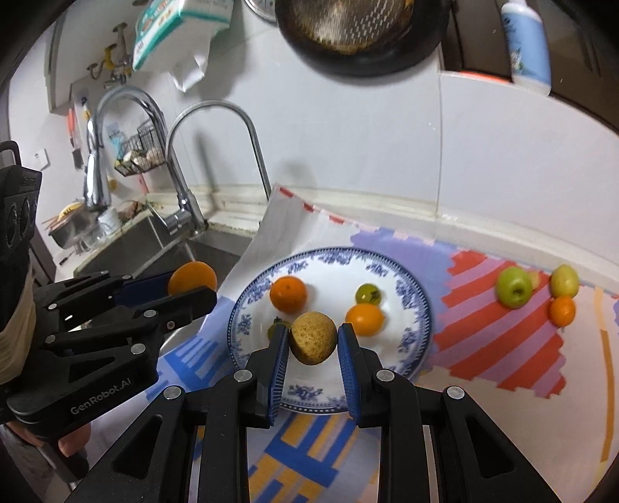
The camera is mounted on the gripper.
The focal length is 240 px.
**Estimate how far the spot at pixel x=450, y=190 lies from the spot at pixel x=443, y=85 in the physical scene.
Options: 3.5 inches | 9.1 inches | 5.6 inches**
5.6 inches

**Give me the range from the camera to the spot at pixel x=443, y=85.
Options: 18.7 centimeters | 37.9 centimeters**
18.7 centimeters

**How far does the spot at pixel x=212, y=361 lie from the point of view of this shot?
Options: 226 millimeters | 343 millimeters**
226 millimeters

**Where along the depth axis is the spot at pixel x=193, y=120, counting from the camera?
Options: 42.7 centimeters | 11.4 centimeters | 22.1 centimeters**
42.7 centimeters

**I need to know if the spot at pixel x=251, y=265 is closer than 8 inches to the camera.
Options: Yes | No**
No

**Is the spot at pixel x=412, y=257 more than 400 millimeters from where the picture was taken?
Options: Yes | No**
No

